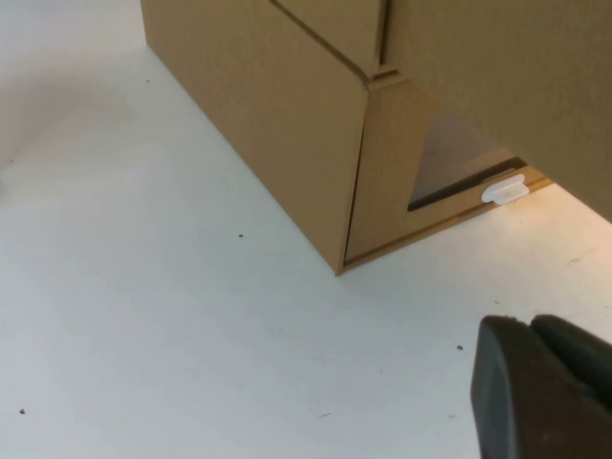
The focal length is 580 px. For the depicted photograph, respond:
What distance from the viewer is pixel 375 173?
0.331 metres

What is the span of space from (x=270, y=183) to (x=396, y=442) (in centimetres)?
21.0

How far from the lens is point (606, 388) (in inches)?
3.47

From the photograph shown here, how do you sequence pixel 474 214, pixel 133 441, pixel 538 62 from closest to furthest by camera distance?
pixel 538 62
pixel 133 441
pixel 474 214

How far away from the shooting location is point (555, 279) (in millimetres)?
390

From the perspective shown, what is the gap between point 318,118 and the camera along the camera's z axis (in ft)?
1.078

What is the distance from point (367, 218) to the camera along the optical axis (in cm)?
35.9

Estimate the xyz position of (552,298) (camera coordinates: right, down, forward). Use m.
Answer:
(0.163, 0.040, 0.378)

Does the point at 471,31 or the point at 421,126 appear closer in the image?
the point at 471,31

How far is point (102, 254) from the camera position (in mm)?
397

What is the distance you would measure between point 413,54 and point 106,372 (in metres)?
0.237

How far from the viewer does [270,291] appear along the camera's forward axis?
377 mm

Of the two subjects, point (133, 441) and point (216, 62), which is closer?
point (133, 441)

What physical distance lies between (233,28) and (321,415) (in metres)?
0.252

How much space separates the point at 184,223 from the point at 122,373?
12.5cm

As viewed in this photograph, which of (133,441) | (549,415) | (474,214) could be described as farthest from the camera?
(474,214)

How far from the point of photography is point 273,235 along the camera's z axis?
41.3 centimetres

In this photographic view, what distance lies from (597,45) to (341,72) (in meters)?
0.134

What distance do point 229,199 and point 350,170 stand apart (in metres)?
0.145

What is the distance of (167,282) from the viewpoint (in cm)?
38.0

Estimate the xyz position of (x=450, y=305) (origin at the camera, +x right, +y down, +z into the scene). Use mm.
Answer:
(97, 44, 372)

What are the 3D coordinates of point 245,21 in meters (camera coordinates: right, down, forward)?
(-0.034, -0.136, 0.367)

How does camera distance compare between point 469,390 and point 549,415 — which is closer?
point 549,415
